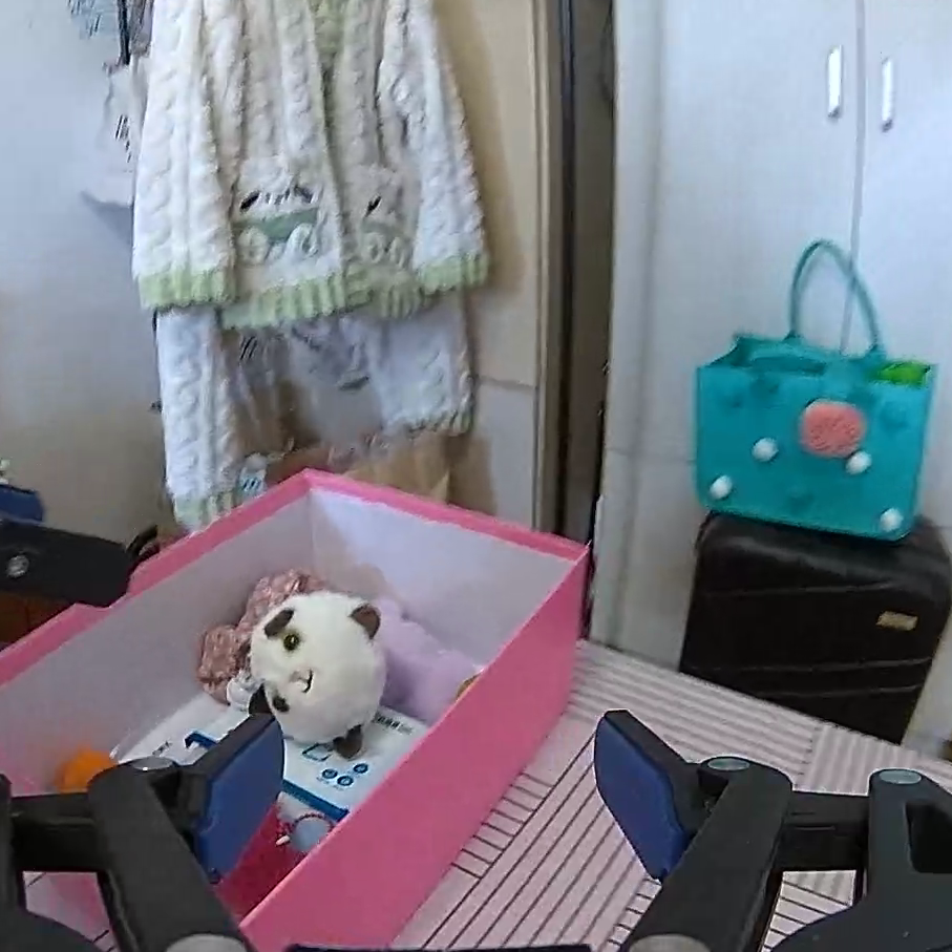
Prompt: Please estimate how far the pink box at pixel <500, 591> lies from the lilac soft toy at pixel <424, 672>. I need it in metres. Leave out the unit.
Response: 0.067

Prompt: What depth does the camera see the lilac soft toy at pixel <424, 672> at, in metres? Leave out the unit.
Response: 0.453

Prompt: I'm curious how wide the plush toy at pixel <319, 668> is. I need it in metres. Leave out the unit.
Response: 0.071

